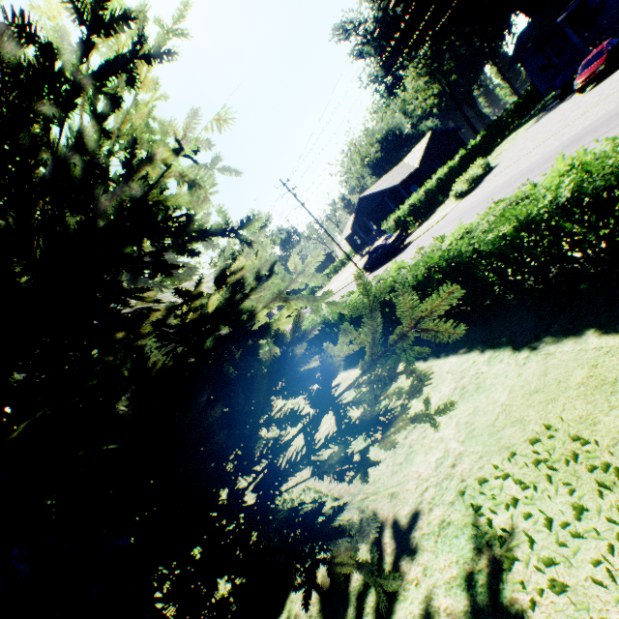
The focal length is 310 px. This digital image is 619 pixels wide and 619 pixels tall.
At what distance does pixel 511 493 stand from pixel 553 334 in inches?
105

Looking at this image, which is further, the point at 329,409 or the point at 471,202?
the point at 471,202

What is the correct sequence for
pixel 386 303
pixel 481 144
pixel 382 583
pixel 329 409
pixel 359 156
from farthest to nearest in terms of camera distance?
pixel 359 156 > pixel 481 144 > pixel 386 303 > pixel 382 583 > pixel 329 409

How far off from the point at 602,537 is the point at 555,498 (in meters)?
0.49

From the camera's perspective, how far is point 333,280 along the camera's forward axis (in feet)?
196

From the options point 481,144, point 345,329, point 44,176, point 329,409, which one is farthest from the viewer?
point 481,144

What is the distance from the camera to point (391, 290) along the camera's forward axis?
8.10 m

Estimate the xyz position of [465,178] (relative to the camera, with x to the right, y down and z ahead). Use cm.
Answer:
(1172, -983, 2322)

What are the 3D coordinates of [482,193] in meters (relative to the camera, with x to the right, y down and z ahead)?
(10.18, -6.82, 18.25)

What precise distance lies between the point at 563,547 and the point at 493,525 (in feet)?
1.88

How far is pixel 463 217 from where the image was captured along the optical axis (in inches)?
661

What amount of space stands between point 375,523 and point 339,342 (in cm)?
258

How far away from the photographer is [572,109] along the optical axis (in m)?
19.0

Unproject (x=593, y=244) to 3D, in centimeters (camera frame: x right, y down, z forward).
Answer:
(399, -92, 435)

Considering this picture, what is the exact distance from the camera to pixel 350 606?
358 centimetres

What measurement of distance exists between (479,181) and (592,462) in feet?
83.9

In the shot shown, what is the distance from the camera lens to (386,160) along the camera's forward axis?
223 feet

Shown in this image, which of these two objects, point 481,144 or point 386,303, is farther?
point 481,144

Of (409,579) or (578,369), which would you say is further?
(578,369)

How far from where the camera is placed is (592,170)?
3.95 metres

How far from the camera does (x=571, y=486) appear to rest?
2934 mm

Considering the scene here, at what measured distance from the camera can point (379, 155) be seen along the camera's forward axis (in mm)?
67938

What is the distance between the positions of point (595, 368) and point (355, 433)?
338cm
